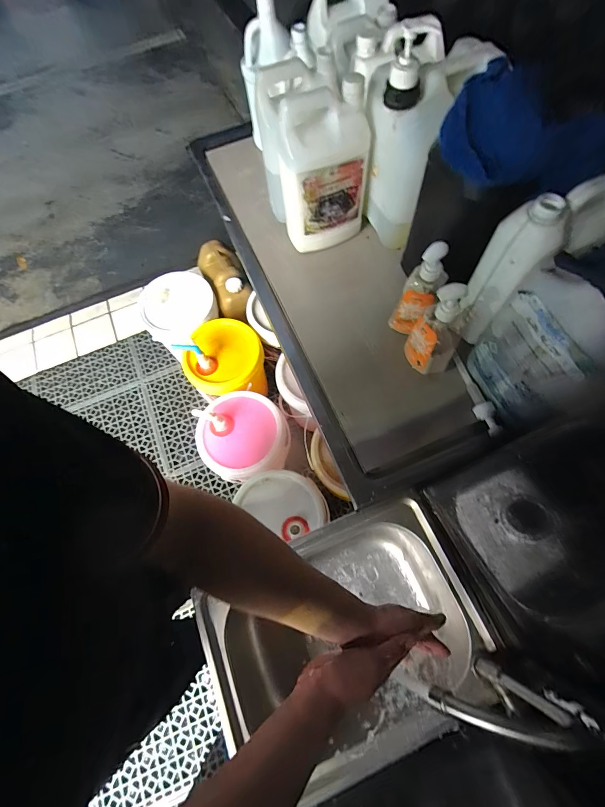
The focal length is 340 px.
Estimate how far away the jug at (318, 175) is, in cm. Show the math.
Edge pixels: (315, 89), (334, 246)
Physical size ≈ 34.0 cm
Apparent size = √((334 − 315)² + (246 − 89)²) = 158 px
Depth = focal length × physical size ÷ apparent size = 340 × 34.0 ÷ 158 = 73.2 cm
